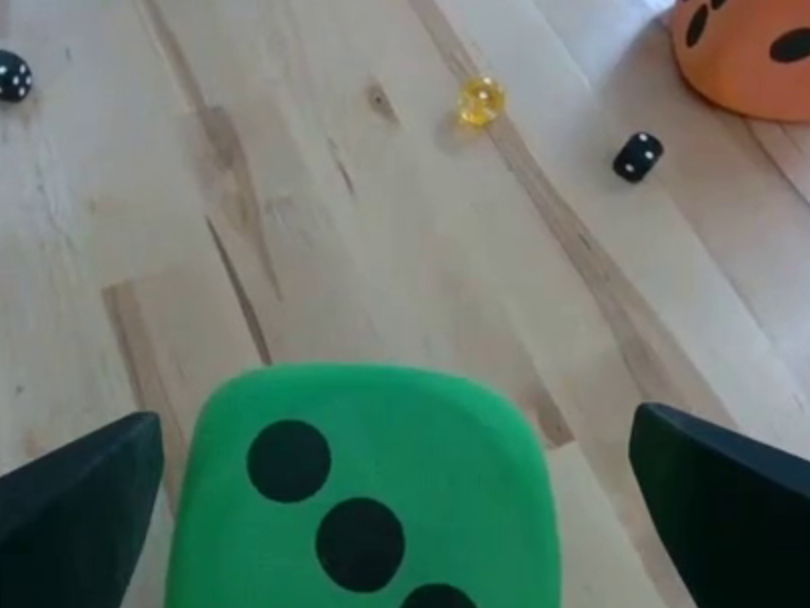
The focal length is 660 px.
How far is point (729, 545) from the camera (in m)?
0.085
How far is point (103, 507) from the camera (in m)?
0.086
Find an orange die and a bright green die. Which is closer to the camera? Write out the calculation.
Orange die: at (797, 47), depth ≈ 24.4 cm
Bright green die: at (365, 569), depth ≈ 12.5 cm
Compare the depths: 12.5 < 24.4
Closer to the camera: bright green die
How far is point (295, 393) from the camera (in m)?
0.138
